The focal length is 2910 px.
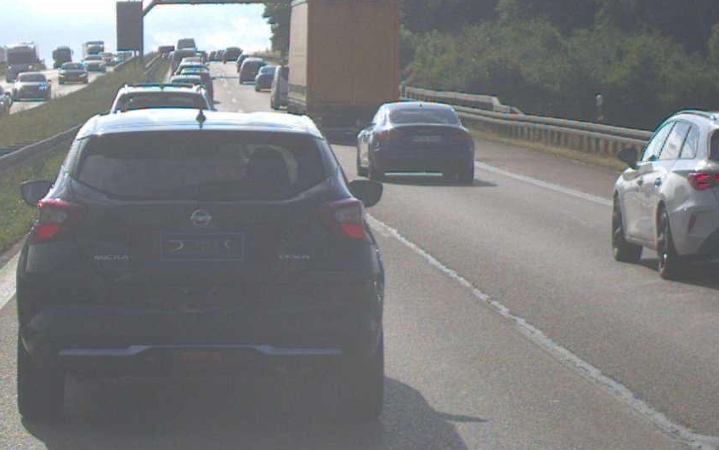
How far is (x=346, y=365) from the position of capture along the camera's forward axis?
522 inches

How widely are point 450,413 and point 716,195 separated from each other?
400 inches

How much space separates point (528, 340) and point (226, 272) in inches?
228

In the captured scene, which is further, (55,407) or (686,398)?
(686,398)

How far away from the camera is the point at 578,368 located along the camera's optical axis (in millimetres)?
16794

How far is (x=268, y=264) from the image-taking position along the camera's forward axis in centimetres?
1328

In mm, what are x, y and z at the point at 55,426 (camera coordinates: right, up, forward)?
(-1428, -941, 13665)

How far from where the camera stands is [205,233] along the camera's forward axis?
42.6ft

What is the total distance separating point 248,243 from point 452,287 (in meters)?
10.3

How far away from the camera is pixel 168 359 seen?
43.1 feet

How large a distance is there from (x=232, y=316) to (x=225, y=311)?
0.33m

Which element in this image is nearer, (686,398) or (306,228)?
(306,228)

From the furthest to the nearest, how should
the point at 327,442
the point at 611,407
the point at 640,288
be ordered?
the point at 640,288 > the point at 611,407 > the point at 327,442

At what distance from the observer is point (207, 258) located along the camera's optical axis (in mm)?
13274

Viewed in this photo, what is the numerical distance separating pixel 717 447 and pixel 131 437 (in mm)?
2665

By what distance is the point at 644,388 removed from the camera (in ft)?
52.1

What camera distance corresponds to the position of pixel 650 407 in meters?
14.8

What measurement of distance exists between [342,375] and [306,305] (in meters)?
0.55

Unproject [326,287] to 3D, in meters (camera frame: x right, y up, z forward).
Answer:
(-0.15, -0.28, 13.25)

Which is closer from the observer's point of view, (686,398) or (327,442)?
(327,442)

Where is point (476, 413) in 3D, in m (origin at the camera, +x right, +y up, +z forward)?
(0.57, -0.92, 14.31)

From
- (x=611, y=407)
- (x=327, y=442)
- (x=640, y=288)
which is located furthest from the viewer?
(x=640, y=288)

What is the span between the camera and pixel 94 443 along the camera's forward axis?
13006 mm
